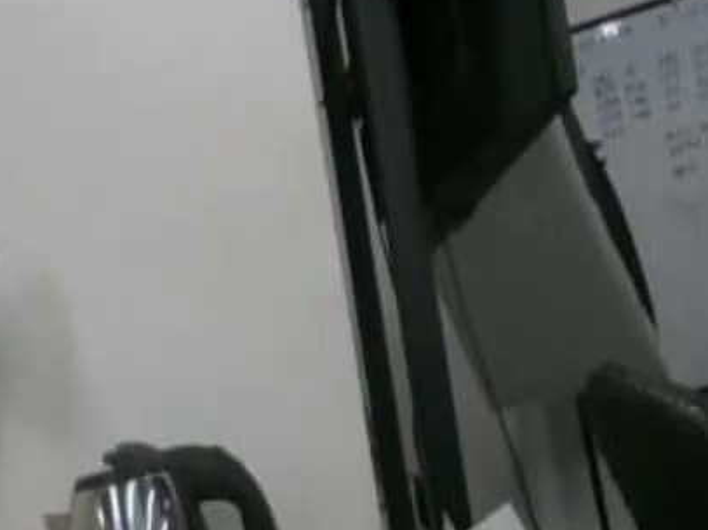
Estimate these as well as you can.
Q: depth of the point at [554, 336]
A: 76.5 inches
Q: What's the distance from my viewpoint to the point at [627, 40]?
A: 109.4 inches
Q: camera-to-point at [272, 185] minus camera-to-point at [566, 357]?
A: -42.9 inches
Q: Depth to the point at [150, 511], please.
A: 27.5 inches
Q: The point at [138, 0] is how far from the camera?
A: 34.0 inches
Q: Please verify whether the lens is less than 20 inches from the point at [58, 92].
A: no
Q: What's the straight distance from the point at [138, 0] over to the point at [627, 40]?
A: 85.9 inches
